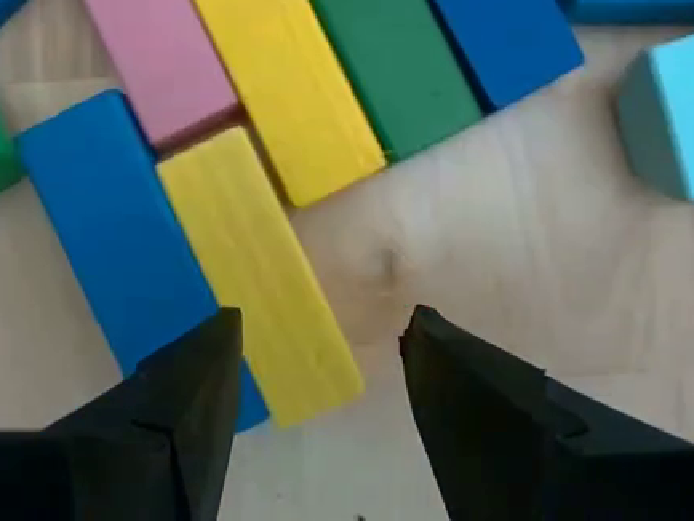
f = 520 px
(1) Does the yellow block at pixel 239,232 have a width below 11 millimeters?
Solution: No.
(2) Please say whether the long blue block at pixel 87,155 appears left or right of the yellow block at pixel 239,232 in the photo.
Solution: Left.
